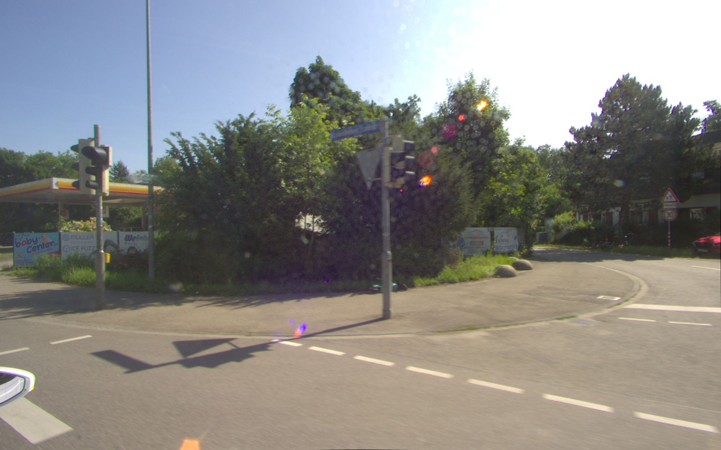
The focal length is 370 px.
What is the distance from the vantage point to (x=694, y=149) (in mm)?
27133

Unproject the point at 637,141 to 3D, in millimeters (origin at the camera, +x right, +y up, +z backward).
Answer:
(17043, 5386, -22734)

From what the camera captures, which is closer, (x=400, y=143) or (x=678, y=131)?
(x=400, y=143)

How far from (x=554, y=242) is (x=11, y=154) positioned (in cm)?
6919

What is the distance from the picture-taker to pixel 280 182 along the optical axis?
10.8 metres

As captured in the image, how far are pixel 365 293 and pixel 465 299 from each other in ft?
8.04

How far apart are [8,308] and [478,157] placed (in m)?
16.8

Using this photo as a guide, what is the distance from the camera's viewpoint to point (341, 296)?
8876 mm

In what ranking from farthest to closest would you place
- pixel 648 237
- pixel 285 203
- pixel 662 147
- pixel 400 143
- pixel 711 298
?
1. pixel 648 237
2. pixel 662 147
3. pixel 285 203
4. pixel 711 298
5. pixel 400 143

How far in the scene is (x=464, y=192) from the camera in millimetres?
11933

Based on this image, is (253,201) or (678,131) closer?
(253,201)

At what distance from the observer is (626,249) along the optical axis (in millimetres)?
21670

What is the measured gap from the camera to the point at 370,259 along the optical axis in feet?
35.7

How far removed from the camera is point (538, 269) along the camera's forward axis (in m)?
13.9

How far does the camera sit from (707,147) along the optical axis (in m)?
23.5

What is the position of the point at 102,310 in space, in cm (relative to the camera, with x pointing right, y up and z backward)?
(-521, -152, -743)

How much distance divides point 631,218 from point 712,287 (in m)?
24.5

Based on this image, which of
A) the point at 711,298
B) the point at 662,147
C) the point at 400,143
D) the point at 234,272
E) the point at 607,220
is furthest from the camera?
the point at 607,220

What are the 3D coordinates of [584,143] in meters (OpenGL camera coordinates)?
(15.97, 6.10, -26.35)

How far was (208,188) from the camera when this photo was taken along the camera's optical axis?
10.3m

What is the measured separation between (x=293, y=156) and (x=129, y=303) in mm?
7252

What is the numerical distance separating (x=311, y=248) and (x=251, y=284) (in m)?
2.32

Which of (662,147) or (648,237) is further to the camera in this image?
(648,237)
